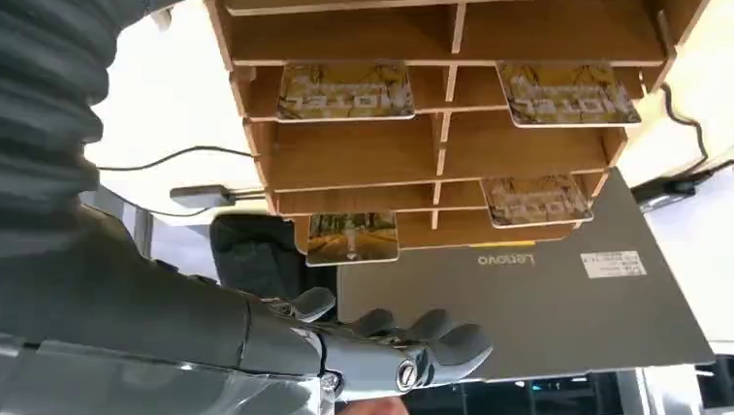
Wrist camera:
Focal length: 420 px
Q1. Do you think pixel column 255, row 215 or pixel column 129, row 125 is closer to the camera?
A1. pixel column 129, row 125

Q2. Please tell me the depth of pixel column 118, row 175 as seen from the camera. Answer in centimeters.
A2. 50.7 cm

Q3. How far off is pixel column 262, row 243 from whoever took this picture (centimeters)?
A3. 65.7 cm

Q4. Depth of pixel column 357, row 90 from the viewer (centimeters)?
A4. 17.5 cm

